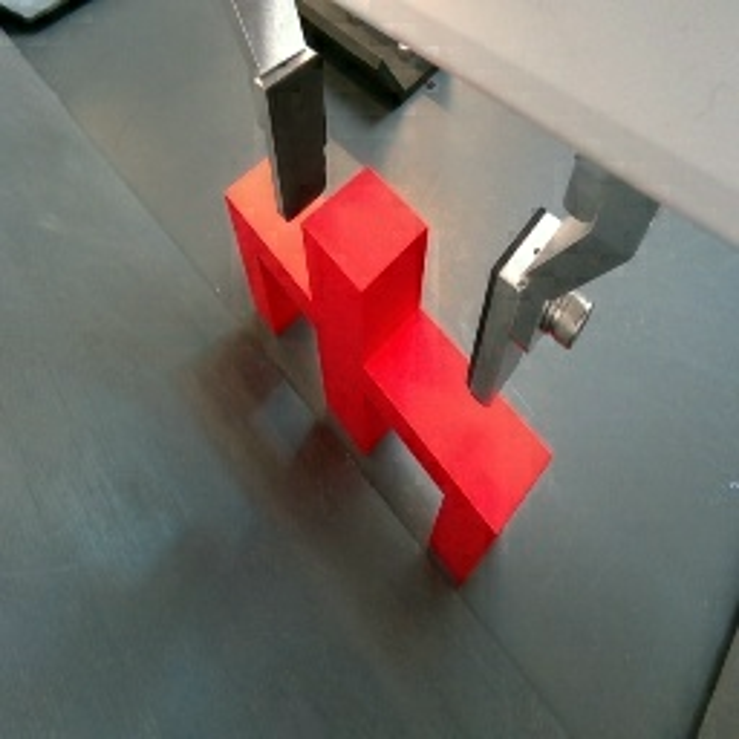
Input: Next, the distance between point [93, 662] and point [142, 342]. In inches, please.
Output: 4.3 inches.
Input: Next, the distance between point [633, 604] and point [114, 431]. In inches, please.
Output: 8.6 inches.
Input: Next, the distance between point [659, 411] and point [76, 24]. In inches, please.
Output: 19.1 inches.
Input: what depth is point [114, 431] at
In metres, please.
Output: 0.150 metres.
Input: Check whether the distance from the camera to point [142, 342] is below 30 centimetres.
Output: Yes.
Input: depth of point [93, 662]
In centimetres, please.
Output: 10.3 centimetres.
